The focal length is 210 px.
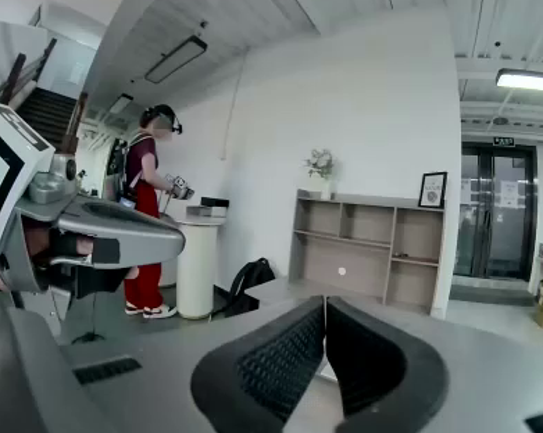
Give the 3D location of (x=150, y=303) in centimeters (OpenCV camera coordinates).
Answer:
(-92.5, 65.4, 151.5)

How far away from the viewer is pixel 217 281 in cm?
204.5

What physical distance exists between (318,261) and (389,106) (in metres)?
1.144

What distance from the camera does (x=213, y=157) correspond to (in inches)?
85.13

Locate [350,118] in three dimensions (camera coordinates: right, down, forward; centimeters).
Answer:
(51.5, -66.3, 123.6)

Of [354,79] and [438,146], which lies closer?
[438,146]

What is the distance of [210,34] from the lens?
1.821 metres

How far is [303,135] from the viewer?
1.471m

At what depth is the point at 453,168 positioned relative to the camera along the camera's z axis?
0.845 metres

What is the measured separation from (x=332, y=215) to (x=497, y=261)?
11.301 ft

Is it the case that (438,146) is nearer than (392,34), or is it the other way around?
(438,146)

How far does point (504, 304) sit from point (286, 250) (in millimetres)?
3433

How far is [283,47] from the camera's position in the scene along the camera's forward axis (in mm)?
1651

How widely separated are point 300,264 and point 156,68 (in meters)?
2.576

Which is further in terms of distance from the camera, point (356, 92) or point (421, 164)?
point (356, 92)

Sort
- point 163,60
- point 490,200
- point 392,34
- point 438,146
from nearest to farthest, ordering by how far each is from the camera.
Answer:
point 438,146 < point 392,34 < point 163,60 < point 490,200

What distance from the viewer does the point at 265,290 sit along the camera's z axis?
1.209 metres

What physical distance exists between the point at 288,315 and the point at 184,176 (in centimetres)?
269.5

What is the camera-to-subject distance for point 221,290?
79.80 inches

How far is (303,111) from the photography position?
1478 mm

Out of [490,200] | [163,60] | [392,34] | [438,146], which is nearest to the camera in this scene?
[438,146]

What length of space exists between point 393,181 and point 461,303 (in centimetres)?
274.3

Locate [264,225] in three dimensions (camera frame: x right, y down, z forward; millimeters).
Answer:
(-56, 72, 1686)
